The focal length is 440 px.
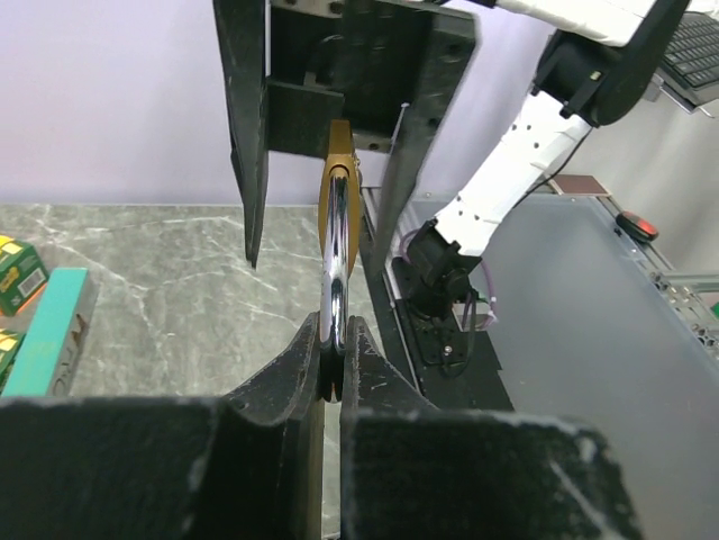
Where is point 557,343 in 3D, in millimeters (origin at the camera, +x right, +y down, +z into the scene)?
(302, 107, 663)

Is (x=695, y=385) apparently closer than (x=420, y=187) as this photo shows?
Yes

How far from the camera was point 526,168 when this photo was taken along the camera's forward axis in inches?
18.84

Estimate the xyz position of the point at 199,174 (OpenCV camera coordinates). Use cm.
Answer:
(-27.1, -16.7, 74.9)

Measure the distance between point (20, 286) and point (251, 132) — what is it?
51.4cm

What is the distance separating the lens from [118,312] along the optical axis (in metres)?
0.58

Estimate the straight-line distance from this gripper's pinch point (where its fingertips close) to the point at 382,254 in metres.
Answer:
0.08

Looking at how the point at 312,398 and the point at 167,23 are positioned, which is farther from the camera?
the point at 167,23

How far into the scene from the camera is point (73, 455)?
0.104ft

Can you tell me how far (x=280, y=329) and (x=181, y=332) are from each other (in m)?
0.13

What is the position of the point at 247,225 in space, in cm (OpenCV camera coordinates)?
(-5.4, -2.3, 21.7)

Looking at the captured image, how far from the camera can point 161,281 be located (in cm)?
62.2

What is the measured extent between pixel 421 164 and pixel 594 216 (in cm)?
84.9

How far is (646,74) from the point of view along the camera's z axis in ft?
1.35

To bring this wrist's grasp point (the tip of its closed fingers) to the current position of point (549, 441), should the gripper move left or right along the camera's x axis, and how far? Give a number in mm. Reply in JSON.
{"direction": "right", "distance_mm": 20}

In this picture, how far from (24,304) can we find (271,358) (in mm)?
323

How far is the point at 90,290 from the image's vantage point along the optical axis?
22.15 inches

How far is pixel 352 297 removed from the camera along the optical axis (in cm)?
66.2

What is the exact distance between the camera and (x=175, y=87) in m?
0.64

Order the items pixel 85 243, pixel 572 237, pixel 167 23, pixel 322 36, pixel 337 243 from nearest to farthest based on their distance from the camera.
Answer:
pixel 337 243 < pixel 322 36 < pixel 167 23 < pixel 85 243 < pixel 572 237

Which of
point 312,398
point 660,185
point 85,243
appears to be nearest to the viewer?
point 312,398

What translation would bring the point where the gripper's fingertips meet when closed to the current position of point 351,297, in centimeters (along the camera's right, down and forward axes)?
(-0.5, 1.9, 51.2)

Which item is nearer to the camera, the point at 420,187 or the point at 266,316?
the point at 266,316

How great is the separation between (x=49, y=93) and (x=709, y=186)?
4.213 ft

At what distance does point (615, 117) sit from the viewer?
1.431ft

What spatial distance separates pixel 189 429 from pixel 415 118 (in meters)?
0.19

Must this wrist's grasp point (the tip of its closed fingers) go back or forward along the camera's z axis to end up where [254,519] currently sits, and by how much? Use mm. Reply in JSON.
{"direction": "back", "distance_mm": 100}
